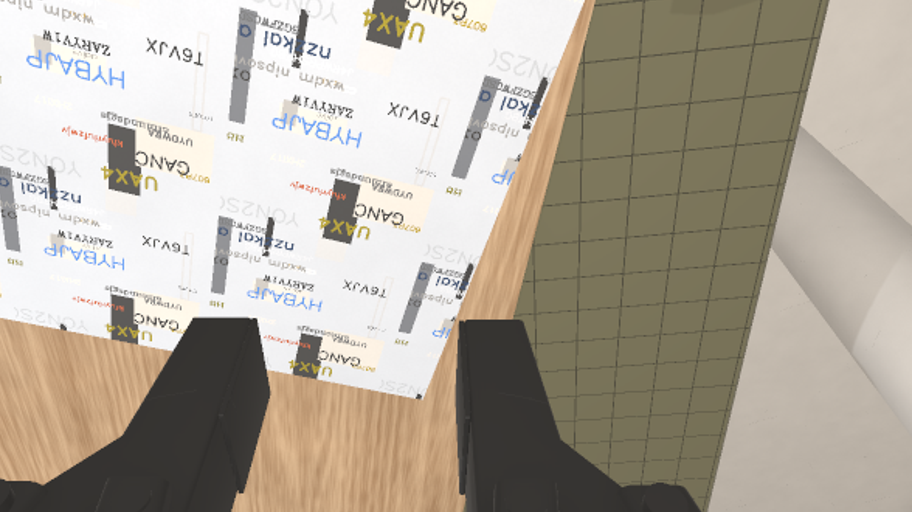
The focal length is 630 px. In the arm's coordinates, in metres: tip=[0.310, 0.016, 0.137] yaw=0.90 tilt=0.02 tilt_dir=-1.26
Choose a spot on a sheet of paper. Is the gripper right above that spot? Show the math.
Sheet of paper: pixel (247, 93)
Where the gripper would land: (395, 105)
Offset right in the image ≈ -0.042 m
Offset up in the image ≈ 0.003 m
Image right, in the arm's axes = (cos(yaw), sin(yaw)) = (cos(0.90), sin(0.90)) = (0.622, 0.783)
Image up, in the arm's axes = (-sin(yaw), cos(yaw)) = (-0.783, 0.622)
Move = offset right · image right + offset up · image up = -0.042 · (0.622, 0.783) + 0.003 · (-0.783, 0.622) = (-0.028, -0.031) m
Target = tip + move = (0.310, 0.016) + (-0.028, -0.031) = (0.282, -0.015) m
Length of the move = √((-0.028)² + (-0.031)²) = 0.042 m
Lined up (within 0.02 m)? 0.042 ≥ 0.02, so no
